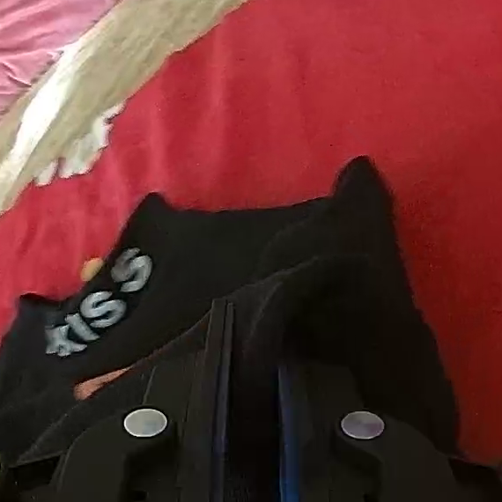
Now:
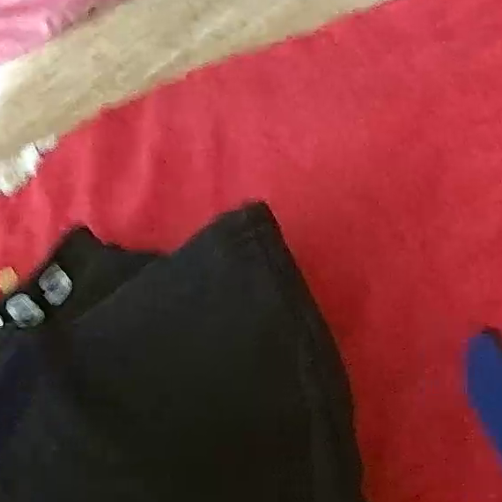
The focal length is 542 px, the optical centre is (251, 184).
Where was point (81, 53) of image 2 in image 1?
[148, 7]
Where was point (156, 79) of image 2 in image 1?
[224, 10]
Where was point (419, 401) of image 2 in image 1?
out of view
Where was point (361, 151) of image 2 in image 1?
[473, 35]
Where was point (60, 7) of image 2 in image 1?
out of view
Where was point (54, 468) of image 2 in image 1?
out of view
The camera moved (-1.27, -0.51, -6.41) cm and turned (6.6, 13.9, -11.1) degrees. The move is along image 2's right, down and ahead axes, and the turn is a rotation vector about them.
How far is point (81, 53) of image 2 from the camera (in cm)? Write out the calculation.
Match in image 1: (148, 7)
Lens distortion: too large to triangulate
Depth: about 59.8 cm
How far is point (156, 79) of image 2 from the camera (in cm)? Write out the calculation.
Match in image 1: (224, 10)
Lens distortion: too large to triangulate
Depth: about 47.3 cm
